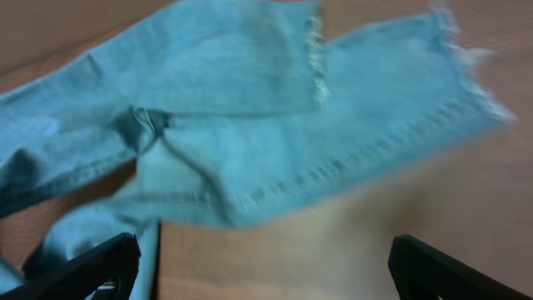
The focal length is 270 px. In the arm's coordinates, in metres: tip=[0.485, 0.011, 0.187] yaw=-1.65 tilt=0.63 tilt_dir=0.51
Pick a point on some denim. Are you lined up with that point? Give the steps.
Denim: pixel (239, 162)
Spot straight below the gripper: (336, 198)
Offset right in the image ≈ -0.111 m
Offset up in the image ≈ 0.037 m
Image right, in the arm's axes = (cos(yaw), sin(yaw)) = (cos(-1.65), sin(-1.65)) = (-0.079, -0.997)
Image up, in the arm's axes = (-sin(yaw), cos(yaw)) = (0.997, -0.079)
Move = offset right × image right + offset up × image up = -0.111 × (-0.079, -0.997) + 0.037 × (0.997, -0.079) = (0.046, 0.108) m
Target = tip + move = (0.485, 0.011) + (0.046, 0.108) = (0.531, 0.119) m
Distance to move = √(0.046² + 0.108²) = 0.117 m
Lined up (within 0.02 m)? 0.117 ≥ 0.02, so no
